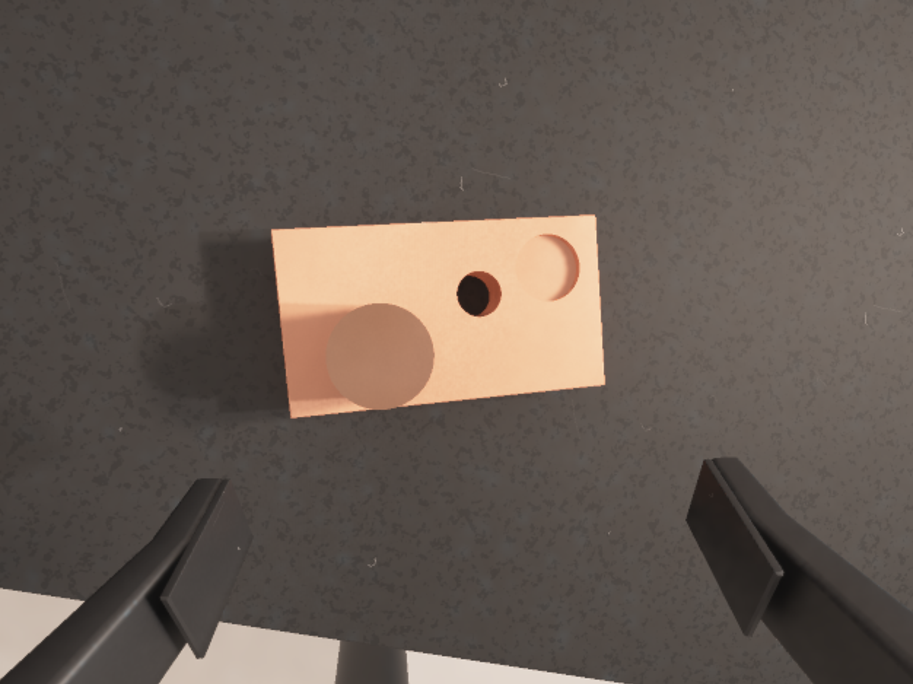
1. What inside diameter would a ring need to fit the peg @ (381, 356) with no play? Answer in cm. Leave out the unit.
4.1
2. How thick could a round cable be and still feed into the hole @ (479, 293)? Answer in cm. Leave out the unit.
2.1
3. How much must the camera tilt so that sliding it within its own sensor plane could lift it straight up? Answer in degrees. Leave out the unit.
81
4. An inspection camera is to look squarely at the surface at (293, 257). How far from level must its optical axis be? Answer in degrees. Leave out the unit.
90
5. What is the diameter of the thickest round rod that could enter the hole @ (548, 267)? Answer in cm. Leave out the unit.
3.1
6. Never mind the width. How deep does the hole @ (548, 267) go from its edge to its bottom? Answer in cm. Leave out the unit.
0.5
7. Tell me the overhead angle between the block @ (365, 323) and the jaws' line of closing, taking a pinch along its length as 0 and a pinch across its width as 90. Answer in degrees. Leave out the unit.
2
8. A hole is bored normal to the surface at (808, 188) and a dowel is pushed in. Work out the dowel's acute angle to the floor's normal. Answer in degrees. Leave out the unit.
0
